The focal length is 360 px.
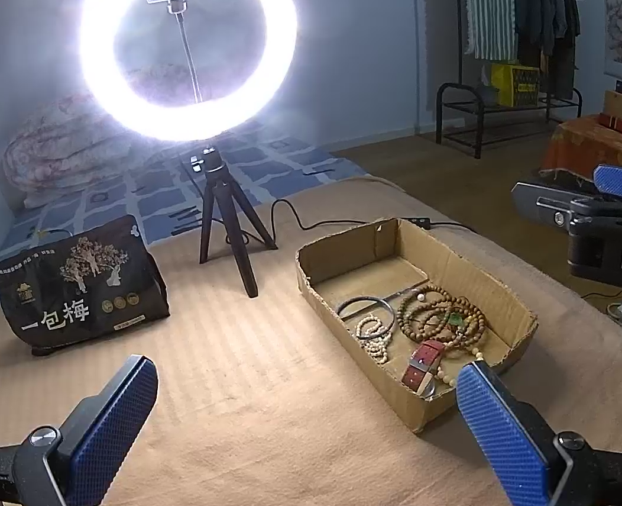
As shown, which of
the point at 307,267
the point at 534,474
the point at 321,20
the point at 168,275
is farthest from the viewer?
the point at 321,20

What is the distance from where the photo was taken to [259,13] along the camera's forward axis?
0.364 metres

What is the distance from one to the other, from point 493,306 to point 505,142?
205.6 centimetres

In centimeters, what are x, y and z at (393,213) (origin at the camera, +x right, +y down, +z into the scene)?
(15.1, -7.3, 65.5)

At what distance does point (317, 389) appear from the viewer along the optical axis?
1.156 ft

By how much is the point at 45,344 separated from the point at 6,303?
8.1 centimetres

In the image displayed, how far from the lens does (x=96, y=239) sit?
394 mm

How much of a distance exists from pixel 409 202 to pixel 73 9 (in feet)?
4.973

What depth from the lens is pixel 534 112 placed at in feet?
8.049

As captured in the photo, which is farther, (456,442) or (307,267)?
(307,267)

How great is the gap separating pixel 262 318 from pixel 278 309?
2.5cm

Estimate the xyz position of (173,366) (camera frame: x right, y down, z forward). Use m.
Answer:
(-0.160, 0.132, 0.390)

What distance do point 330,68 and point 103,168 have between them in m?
1.290

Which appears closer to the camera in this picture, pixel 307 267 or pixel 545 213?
pixel 545 213

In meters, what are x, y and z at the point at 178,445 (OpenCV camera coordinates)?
(-0.128, 0.186, 0.302)

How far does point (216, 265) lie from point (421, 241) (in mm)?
312

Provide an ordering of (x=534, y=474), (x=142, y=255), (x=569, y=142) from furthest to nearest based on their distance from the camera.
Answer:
(x=569, y=142), (x=142, y=255), (x=534, y=474)

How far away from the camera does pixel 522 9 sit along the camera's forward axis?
157.0 centimetres

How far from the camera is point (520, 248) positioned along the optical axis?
1084 millimetres

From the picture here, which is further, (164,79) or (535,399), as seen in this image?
(164,79)

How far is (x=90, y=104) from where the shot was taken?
92.1cm

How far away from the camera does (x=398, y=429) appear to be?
303 mm

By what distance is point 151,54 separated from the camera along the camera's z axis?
112.8 cm
